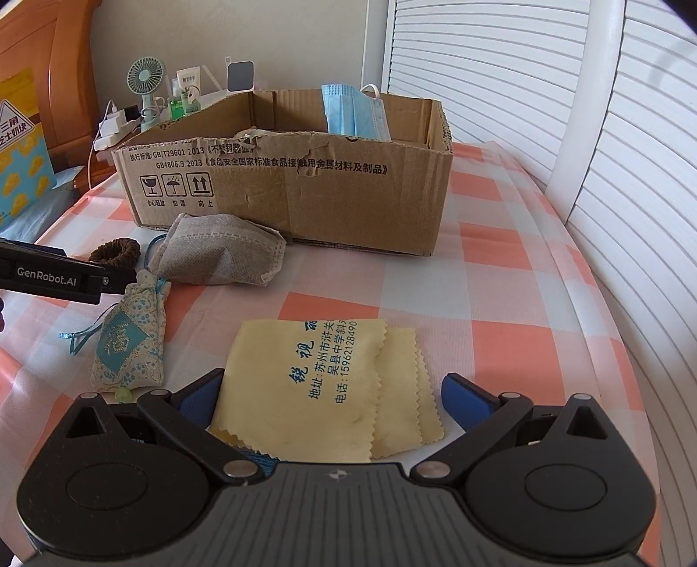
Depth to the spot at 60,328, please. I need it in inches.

I'd say 6.3in.

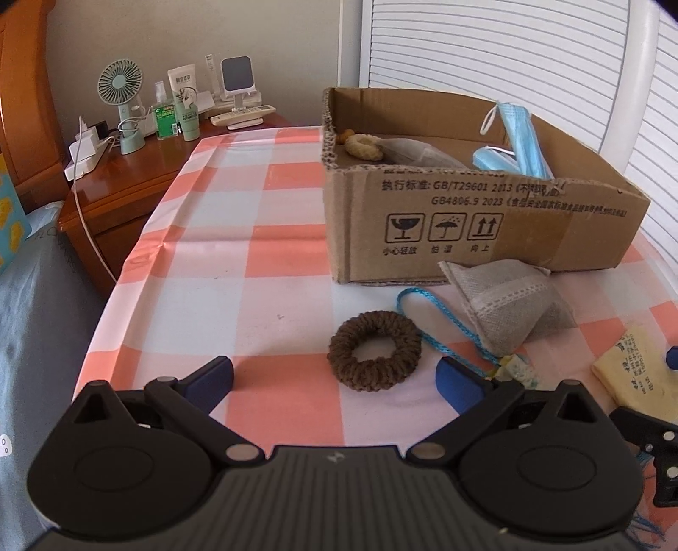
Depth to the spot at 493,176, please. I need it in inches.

I'd say 5.4in.

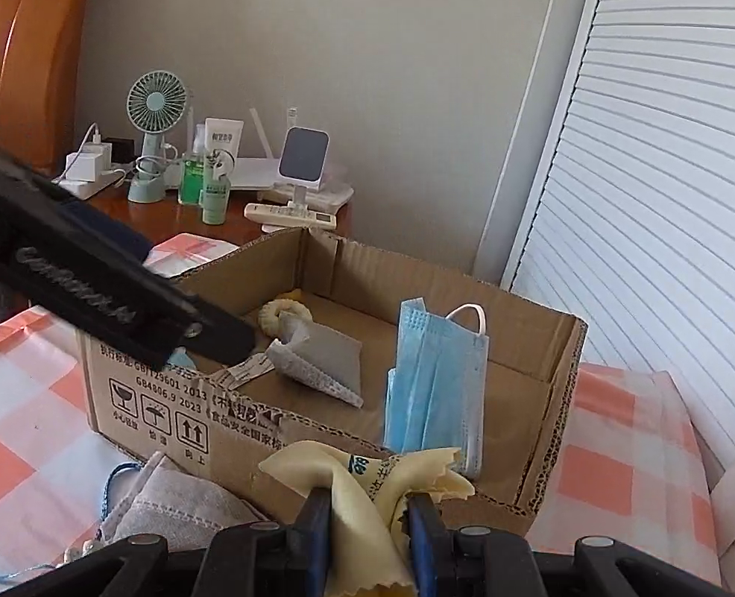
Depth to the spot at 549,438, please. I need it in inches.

I'd say 10.2in.

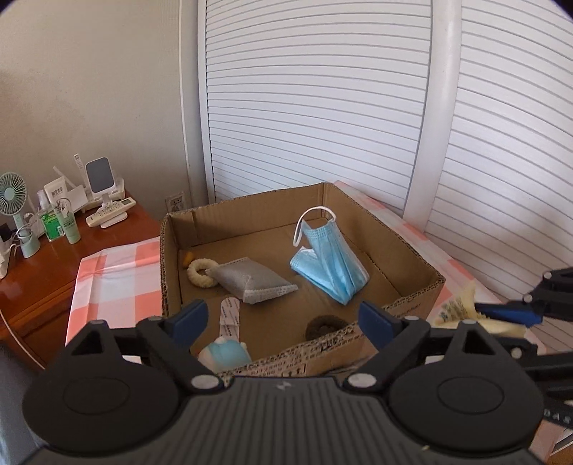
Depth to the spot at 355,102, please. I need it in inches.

I'd say 18.9in.

